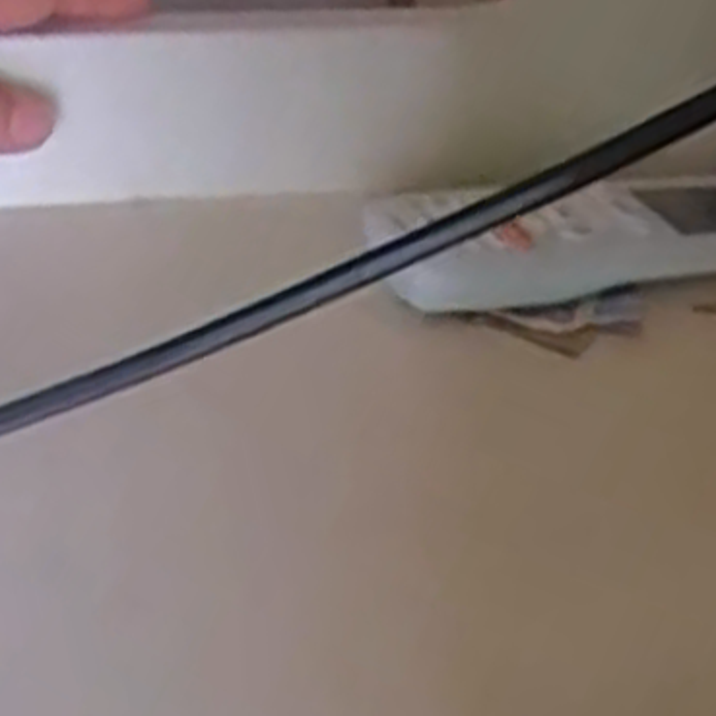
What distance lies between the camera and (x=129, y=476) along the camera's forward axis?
38.7 cm

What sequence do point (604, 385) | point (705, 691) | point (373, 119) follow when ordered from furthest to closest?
point (373, 119) → point (604, 385) → point (705, 691)

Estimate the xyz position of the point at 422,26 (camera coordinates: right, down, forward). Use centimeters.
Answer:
(2.1, -11.2, 50.8)

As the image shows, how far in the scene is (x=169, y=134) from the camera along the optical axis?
0.507m

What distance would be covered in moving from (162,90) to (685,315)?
0.186 m

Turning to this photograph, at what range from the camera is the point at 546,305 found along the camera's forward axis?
0.476m

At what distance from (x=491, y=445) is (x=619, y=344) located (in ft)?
0.248

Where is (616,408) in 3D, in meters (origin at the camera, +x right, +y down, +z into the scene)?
(0.075, 0.015, 0.442)

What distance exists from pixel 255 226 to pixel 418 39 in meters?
0.085

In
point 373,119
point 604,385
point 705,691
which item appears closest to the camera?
point 705,691

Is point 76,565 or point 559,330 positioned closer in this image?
point 76,565

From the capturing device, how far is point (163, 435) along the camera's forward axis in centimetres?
40.2

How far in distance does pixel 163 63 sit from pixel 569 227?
0.469 ft

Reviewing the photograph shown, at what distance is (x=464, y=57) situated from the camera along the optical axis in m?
0.503

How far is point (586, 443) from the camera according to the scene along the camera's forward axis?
1.391 ft

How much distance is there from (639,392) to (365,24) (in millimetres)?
154

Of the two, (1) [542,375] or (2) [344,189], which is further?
(2) [344,189]

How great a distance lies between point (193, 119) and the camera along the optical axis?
0.505 meters

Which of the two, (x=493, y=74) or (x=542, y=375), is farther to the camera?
(x=493, y=74)

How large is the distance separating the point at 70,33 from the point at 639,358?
20.6 centimetres

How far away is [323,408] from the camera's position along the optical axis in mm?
421

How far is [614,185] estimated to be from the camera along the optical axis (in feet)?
1.635

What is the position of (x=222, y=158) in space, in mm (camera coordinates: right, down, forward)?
(-47, -69, 514)
